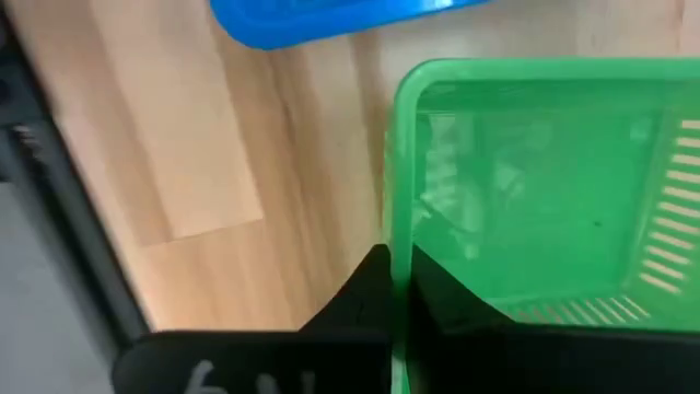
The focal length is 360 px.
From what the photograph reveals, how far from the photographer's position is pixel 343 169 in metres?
0.137

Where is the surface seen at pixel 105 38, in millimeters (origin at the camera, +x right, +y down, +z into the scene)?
(-78, -51, 111)

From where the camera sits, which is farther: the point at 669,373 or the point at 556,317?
the point at 556,317

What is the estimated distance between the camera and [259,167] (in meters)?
0.132

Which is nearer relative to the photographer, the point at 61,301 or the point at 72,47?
the point at 72,47

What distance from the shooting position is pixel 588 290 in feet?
0.541

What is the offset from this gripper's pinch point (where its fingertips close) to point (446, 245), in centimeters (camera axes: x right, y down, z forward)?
(2.9, 0.1, 3.9)

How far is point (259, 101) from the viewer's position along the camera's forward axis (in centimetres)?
12.5

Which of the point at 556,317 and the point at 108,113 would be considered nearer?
the point at 108,113

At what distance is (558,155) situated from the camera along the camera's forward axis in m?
0.140

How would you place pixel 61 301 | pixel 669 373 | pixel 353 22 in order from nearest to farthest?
1. pixel 669 373
2. pixel 353 22
3. pixel 61 301

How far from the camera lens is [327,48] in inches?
4.82

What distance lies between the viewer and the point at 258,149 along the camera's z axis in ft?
0.426

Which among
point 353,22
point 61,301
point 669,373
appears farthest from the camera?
point 61,301

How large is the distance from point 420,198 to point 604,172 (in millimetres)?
78

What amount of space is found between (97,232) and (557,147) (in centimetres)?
17.7

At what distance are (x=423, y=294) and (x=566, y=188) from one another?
10.7 cm

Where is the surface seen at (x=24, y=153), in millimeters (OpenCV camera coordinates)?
(-107, -15, 115)

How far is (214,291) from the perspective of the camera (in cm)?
14.5

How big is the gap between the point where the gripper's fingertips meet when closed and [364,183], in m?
0.040

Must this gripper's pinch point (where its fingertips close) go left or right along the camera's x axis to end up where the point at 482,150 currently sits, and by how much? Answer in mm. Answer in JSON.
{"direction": "right", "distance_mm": 39}

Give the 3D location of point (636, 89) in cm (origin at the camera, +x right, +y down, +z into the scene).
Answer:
(10.6, -4.1, 13.1)

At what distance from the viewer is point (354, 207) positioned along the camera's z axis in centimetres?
14.3

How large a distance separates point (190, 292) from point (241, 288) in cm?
2.0

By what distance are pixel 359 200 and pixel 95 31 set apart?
104 millimetres

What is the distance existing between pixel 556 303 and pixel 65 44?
0.705 ft

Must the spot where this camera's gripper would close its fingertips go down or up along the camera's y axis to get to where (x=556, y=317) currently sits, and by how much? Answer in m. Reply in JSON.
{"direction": "down", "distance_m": 0.035}
